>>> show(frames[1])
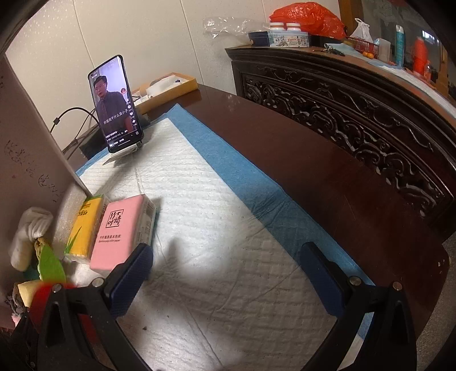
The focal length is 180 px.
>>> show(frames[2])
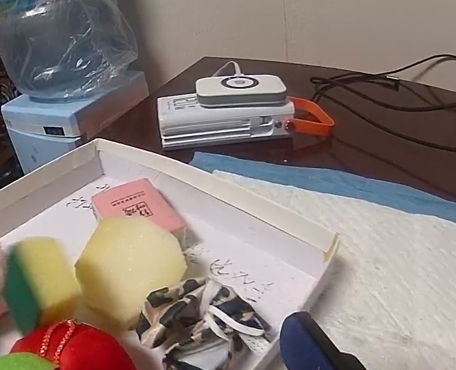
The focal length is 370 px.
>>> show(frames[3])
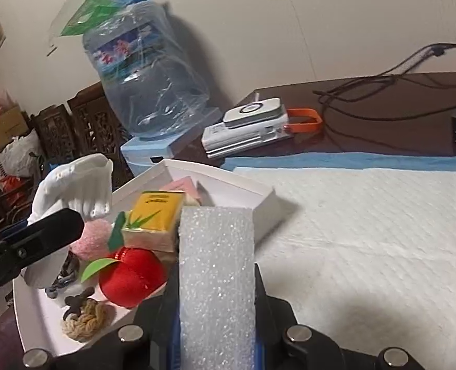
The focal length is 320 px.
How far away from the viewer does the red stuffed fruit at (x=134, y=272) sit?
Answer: Approx. 28.5 centimetres
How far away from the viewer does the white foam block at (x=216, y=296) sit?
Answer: Approx. 9.7 centimetres
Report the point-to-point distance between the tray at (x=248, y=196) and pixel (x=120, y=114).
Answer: Approx. 66.2 centimetres
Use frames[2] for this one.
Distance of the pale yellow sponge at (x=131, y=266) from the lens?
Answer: Approx. 20.5 centimetres
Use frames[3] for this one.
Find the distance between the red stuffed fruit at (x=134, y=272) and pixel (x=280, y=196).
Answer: Approx. 19.4 centimetres
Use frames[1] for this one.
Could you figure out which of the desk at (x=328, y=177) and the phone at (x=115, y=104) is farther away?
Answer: The phone
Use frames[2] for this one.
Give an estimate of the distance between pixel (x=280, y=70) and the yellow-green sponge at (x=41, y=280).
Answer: Approx. 54.8 centimetres
